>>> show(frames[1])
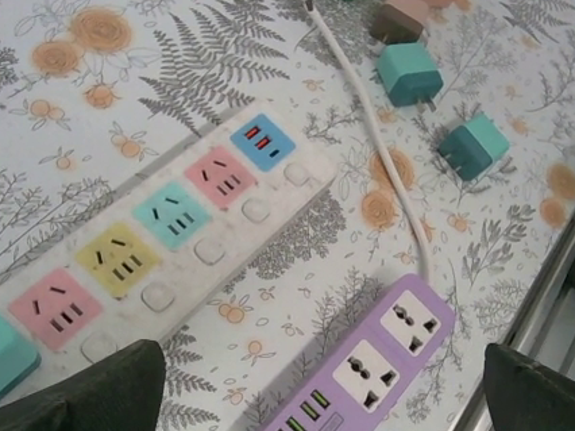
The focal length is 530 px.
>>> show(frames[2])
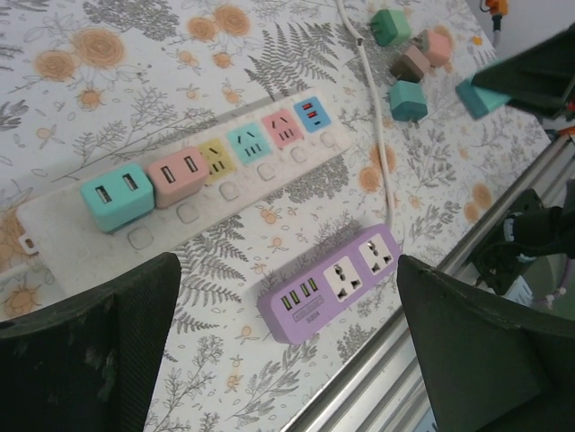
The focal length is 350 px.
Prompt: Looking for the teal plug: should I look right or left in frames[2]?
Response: Right

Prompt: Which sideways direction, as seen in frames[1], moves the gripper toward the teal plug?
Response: Right

